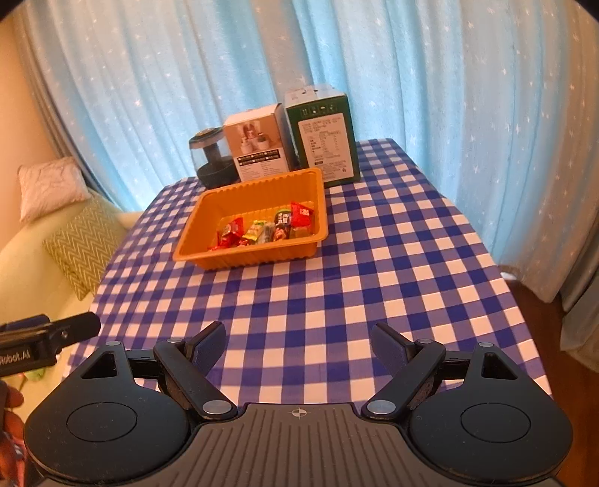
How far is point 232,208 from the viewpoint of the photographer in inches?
24.08

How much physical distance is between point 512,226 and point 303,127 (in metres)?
0.939

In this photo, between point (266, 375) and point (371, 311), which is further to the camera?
point (371, 311)

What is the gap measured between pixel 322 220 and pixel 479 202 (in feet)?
2.448

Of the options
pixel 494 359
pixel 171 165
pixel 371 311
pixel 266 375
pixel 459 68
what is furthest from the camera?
pixel 171 165

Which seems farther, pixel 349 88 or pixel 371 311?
pixel 349 88

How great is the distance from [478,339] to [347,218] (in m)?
0.325

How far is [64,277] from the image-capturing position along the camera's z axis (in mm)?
1071

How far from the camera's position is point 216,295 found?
0.465 meters

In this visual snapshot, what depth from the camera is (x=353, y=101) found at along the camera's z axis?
2.426ft

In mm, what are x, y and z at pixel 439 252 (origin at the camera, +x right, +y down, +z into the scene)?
(229, -12, 416)

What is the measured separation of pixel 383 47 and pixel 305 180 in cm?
47.9

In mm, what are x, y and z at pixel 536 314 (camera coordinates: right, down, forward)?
(1135, 262, 961)

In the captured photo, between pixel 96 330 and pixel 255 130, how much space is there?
0.578 meters

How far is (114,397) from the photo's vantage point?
0.052 metres

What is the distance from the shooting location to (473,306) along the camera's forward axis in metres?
0.330

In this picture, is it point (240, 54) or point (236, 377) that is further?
point (240, 54)

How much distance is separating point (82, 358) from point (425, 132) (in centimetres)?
111.5

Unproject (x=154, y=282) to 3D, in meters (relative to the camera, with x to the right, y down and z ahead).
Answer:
(-0.302, 0.048, 0.527)

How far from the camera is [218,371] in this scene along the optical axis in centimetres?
35.5

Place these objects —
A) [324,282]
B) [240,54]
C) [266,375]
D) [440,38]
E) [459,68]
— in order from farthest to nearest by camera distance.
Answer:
[240,54] > [459,68] > [440,38] > [324,282] > [266,375]

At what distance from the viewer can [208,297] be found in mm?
464

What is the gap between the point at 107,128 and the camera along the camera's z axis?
3.401ft
